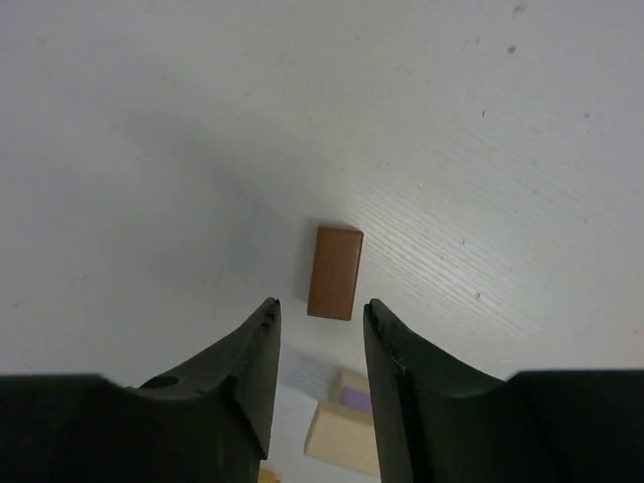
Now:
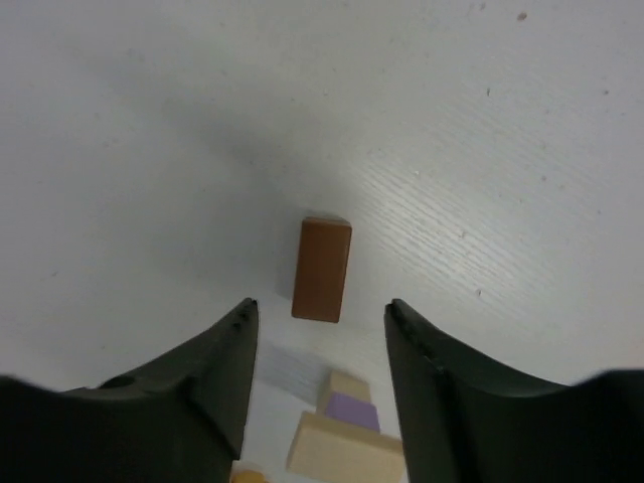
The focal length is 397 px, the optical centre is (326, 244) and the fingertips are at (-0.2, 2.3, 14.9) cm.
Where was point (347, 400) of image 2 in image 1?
[356, 393]
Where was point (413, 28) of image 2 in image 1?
[415, 58]
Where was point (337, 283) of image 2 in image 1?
[350, 283]
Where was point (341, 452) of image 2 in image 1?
[354, 435]
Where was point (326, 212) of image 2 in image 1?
[338, 220]
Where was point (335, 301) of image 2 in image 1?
[348, 300]
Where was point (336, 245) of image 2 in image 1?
[349, 248]
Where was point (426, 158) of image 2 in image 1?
[428, 172]
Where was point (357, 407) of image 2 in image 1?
[367, 399]
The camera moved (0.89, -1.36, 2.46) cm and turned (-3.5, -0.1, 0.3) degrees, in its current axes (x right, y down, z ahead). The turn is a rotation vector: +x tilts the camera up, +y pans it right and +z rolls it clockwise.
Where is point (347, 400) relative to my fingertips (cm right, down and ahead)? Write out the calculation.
Match in image 1: (356, 393)
Lens distortion: small
Corrected for the turn = (356, 393) rotated by (3.5, 0.1, -0.3) degrees = (357, 366)
Shift in y = 366 - 400 = -34 px
Pixels from centre = 366 - 244 = 122 px
Depth = (focal length * move down - pixels from centre * move ahead) / shift = (397 * (-1.36) - 122 * 2.46) / (-34) = (-539.92 - 300.12) / (-34) = -840.04 / (-34) = 24.7 cm
Right of the camera = (x - centre x) * depth / focal length = (347 - 326) * 24.7 / 397 = 1.3 cm
Down from the camera = (y - centre y) * depth / focal length = (400 - 244) * 24.7 / 397 = 9.7 cm
Offset = (right, down, depth) - fingertips = (1.3, 9.7, 24.7) - (-0.2, 2.3, 14.9) = (1.5, 7.4, 9.8) cm
Would closing now pinch that exact spot? no
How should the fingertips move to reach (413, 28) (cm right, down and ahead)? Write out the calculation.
Match in image 1: (415, 58)
Lens distortion: small
Corrected for the turn = (415, 58) rotated by (3.5, 0.1, -0.3) degrees = (417, 27)
Shift in x = 417 - 413 = 4 px, too small to triangulate
Depth ~ 23.9 cm
Right of the camera = (x - centre x) * depth / focal length = (413 - 326) * 23.9 / 397 = 5.2 cm
Down from the camera = (y - centre y) * depth / focal length = (28 - 244) * 23.9 / 397 = -13.0 cm
Offset = (right, down, depth) - fingertips = (5.2, -13.0, 23.9) - (-0.2, 2.3, 14.9) = (5.4, -15.3, 9.0) cm
Would closing now pinch that exact spot? no
